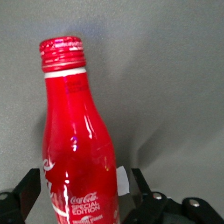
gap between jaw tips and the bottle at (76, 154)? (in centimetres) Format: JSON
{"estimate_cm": 5.9}
